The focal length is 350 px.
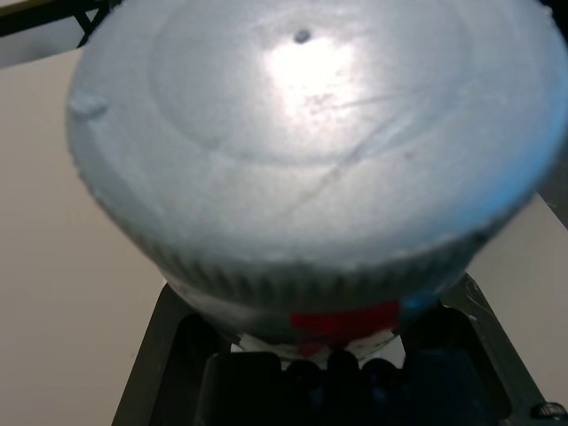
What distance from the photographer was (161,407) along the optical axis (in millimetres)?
68

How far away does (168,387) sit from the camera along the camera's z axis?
0.073 meters

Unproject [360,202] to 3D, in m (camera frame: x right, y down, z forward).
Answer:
(0.009, -0.001, 0.042)

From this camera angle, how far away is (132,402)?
6.7 centimetres

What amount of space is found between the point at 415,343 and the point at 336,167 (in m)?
0.068

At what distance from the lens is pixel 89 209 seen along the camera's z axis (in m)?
0.292

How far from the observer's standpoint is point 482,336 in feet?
0.245

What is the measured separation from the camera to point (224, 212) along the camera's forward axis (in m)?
0.043

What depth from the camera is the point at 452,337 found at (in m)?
0.083

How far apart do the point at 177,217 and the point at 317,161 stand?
1.9cm

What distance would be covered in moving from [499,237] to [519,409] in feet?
0.584

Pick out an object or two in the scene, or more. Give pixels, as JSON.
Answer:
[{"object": "cap", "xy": [301, 133]}]

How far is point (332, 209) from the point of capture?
43mm

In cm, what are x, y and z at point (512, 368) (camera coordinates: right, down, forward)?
(4.5, 3.1, 6.9)
